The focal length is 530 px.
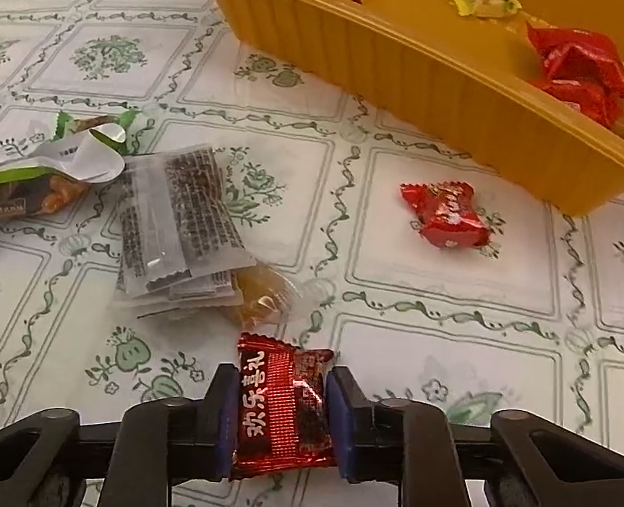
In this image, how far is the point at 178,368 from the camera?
177 millimetres

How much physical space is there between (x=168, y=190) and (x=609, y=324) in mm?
178

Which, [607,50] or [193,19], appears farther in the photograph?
[193,19]

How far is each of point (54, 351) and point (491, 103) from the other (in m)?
0.188

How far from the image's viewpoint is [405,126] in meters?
0.253

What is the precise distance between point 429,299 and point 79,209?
150 millimetres

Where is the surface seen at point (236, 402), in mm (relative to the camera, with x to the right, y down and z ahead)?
(-16, 31, 109)

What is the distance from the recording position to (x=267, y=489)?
0.153 m

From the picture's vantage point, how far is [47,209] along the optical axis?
20.9 centimetres

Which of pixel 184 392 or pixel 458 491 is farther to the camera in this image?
pixel 184 392

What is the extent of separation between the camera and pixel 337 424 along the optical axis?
111 millimetres

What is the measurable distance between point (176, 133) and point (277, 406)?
0.523 feet

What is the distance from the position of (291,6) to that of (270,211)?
0.098 m

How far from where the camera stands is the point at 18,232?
0.211 metres

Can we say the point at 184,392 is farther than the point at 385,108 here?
No

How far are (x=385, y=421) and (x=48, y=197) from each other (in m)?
0.173

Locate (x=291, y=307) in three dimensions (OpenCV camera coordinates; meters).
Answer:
(-0.007, 0.019, 0.193)

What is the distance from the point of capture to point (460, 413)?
6.66 inches

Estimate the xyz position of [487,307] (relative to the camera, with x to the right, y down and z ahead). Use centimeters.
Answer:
(6.6, 2.0, 19.4)

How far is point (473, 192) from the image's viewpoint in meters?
0.228

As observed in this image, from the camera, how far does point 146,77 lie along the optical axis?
0.910ft

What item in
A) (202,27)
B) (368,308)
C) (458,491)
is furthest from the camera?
(202,27)

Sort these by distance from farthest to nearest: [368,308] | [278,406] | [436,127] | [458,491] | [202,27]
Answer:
[202,27]
[436,127]
[368,308]
[278,406]
[458,491]
